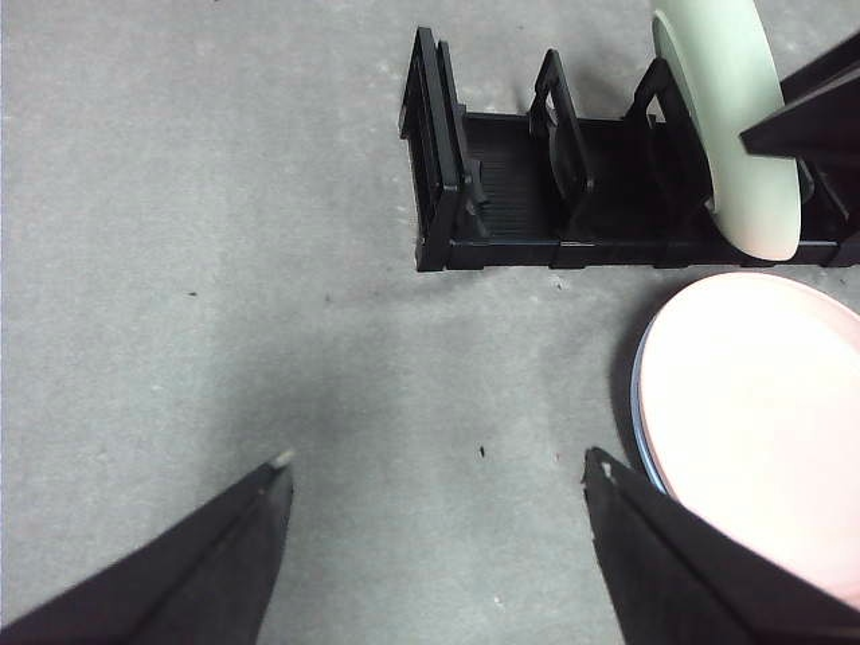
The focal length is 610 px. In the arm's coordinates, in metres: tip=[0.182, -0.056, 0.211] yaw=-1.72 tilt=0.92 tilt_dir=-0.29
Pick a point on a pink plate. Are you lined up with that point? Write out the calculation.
Pink plate: at (753, 405)
Spot straight below the gripper: (369, 598)
Offset right in the picture ≈ 0.225 m
Offset up in the picture ≈ 0.112 m
Picture right, in the arm's axes = (cos(yaw), sin(yaw)) = (cos(-1.72), sin(-1.72)) = (-0.149, -0.989)
Picture up, in the arm's axes = (-sin(yaw), cos(yaw)) = (0.989, -0.149)
Move = offset right × picture right + offset up × picture up = 0.225 × (-0.149, -0.989) + 0.112 × (0.989, -0.149) = (0.077, -0.239) m
Goal = tip + move = (0.182, -0.056) + (0.077, -0.239) = (0.259, -0.295) m
Distance to move = √(0.077² + (-0.239)²) = 0.251 m
Lined up (within 0.02 m)? 0.251 ≥ 0.02, so no
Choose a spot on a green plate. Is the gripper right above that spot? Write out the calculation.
Green plate: at (733, 121)
Spot straight below the gripper: (369, 598)
Offset right in the picture ≈ 0.149 m
Offset up in the picture ≈ 0.193 m
Picture right, in the arm's axes = (cos(yaw), sin(yaw)) = (cos(-1.72), sin(-1.72)) = (-0.149, -0.989)
Picture up, in the arm's axes = (-sin(yaw), cos(yaw)) = (0.989, -0.149)
Move = offset right × picture right + offset up × picture up = 0.149 × (-0.149, -0.989) + 0.193 × (0.989, -0.149) = (0.169, -0.176) m
Goal = tip + move = (0.182, -0.056) + (0.169, -0.176) = (0.351, -0.232) m
Distance to move = √(0.169² + (-0.176)²) = 0.244 m
Lined up (within 0.02 m)? 0.244 ≥ 0.02, so no
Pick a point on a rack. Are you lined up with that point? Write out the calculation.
Rack: at (538, 188)
Spot straight below the gripper: (369, 598)
Offset right in the picture ≈ 0.098 m
Offset up in the picture ≈ 0.255 m
Picture right, in the arm's axes = (cos(yaw), sin(yaw)) = (cos(-1.72), sin(-1.72)) = (-0.149, -0.989)
Picture up, in the arm's axes = (-sin(yaw), cos(yaw)) = (0.989, -0.149)
Move = offset right × picture right + offset up × picture up = 0.098 × (-0.149, -0.989) + 0.255 × (0.989, -0.149) = (0.238, -0.135) m
Goal = tip + move = (0.182, -0.056) + (0.238, -0.135) = (0.420, -0.191) m
Distance to move = √(0.238² + (-0.135)²) = 0.274 m
Lined up (within 0.02 m)? 0.274 ≥ 0.02, so no
